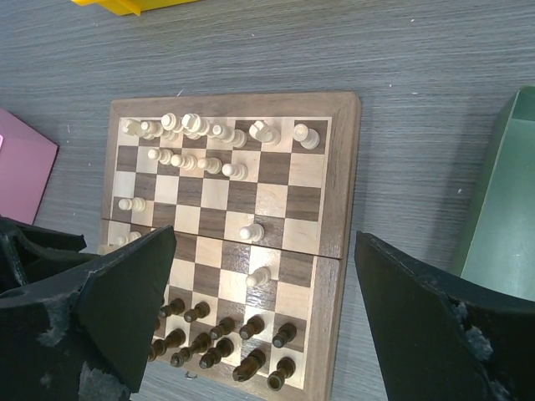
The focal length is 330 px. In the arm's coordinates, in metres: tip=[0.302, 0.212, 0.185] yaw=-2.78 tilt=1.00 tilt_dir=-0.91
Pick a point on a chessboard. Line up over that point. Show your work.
Chessboard: at (294, 192)
Going straight down, the gripper lands at: (335, 230)
Offset right in the picture ≈ -0.036 m
Offset up in the picture ≈ 0.034 m
Picture right, in the arm's axes = (cos(yaw), sin(yaw)) = (cos(-2.78), sin(-2.78)) = (-0.935, -0.354)
Picture up, in the arm's axes = (-sin(yaw), cos(yaw)) = (0.354, -0.935)
Move = offset right * picture right + offset up * picture up = -0.036 * (-0.935, -0.354) + 0.034 * (0.354, -0.935) = (0.046, -0.019) m
Goal = tip + move = (0.302, 0.212) + (0.046, -0.019) = (0.348, 0.193) m
Length of the move = sqrt(0.046^2 + (-0.019)^2) = 0.050 m
Already lined up (within 0.02 m)? 0.050 >= 0.02, so no
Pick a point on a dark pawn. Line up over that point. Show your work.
Dark pawn: at (223, 348)
Going straight down, the gripper lands at: (335, 230)
Offset right in the picture ≈ -0.104 m
Offset up in the picture ≈ -0.111 m
Picture right, in the arm's axes = (cos(yaw), sin(yaw)) = (cos(-2.78), sin(-2.78)) = (-0.935, -0.354)
Picture up, in the arm's axes = (-sin(yaw), cos(yaw)) = (0.354, -0.935)
Move = offset right * picture right + offset up * picture up = -0.104 * (-0.935, -0.354) + (-0.111) * (0.354, -0.935) = (0.058, 0.141) m
Goal = tip + move = (0.302, 0.212) + (0.058, 0.141) = (0.360, 0.353) m
Length of the move = sqrt(0.058^2 + 0.141^2) = 0.152 m
Already lined up (within 0.02 m)? 0.152 >= 0.02, so no
